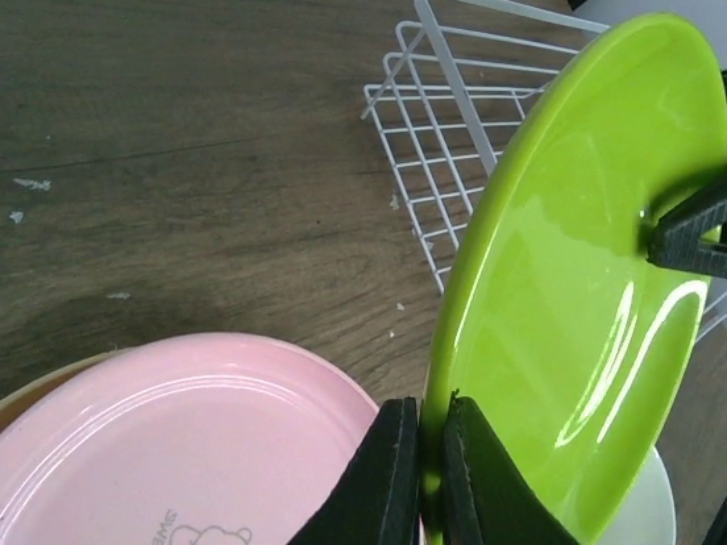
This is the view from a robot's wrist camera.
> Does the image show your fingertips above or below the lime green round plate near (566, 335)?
In the image, the fingertips are below the lime green round plate near (566, 335).
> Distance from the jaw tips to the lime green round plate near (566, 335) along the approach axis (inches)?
The along-axis distance from the fingertips to the lime green round plate near (566, 335) works out to 2.3 inches.
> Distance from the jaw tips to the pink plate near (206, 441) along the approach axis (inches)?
The along-axis distance from the fingertips to the pink plate near (206, 441) works out to 4.2 inches.
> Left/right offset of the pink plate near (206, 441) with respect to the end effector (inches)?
The lateral move that lines the hand up with the pink plate near (206, 441) is 4.1 inches to the left.
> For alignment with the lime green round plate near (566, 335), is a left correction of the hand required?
No.
